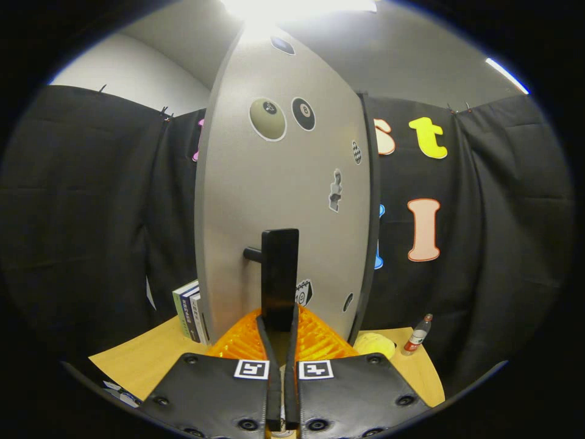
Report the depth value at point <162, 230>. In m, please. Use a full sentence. The estimated depth of point <162, 230> from the camera is 0.809 meters.
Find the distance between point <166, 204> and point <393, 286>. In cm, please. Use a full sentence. The estimated distance from point <393, 286> to point <166, 204> is 96.8 centimeters.
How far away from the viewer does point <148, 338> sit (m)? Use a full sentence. The distance from the camera to point <148, 338> is 0.205 meters.
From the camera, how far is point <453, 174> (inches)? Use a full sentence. The camera sees point <453, 174> at a depth of 12.3 inches.
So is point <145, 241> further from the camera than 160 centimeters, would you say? no
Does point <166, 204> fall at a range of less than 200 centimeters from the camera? yes
